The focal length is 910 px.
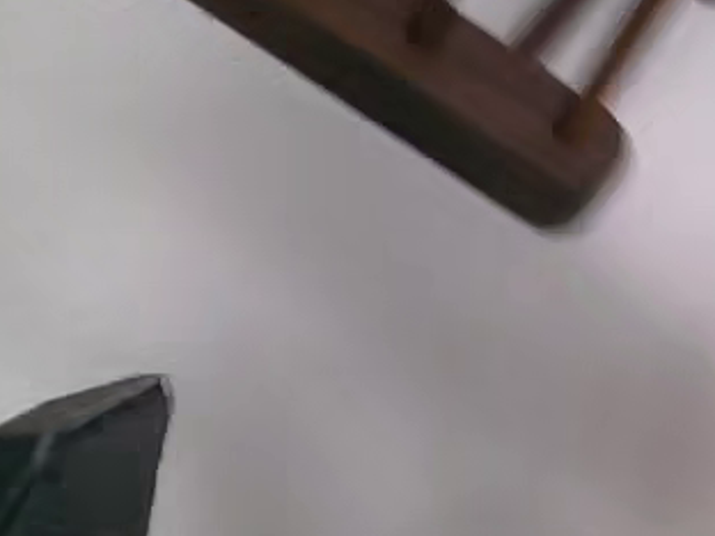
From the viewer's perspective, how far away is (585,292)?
0.20 metres

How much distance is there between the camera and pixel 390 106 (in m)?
0.21

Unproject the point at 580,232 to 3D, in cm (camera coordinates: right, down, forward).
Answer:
(5.2, -0.8, 20.9)

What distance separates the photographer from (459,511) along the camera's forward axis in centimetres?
17.1

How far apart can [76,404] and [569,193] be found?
0.14m

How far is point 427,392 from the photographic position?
18.2 cm

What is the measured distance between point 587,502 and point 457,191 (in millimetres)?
76

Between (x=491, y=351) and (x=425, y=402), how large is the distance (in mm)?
19

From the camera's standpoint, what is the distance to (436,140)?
0.21m

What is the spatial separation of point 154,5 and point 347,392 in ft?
0.34

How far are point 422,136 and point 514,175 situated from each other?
2.3 cm

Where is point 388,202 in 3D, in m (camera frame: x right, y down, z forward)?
(0.007, -0.014, 0.204)

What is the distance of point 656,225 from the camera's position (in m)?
0.21

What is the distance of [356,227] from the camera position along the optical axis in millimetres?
199

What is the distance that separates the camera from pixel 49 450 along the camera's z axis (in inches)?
2.80

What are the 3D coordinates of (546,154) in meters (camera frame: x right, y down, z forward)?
(0.041, -0.025, 0.197)

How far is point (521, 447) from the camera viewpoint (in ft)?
0.59

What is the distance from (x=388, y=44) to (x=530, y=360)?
7.6 cm
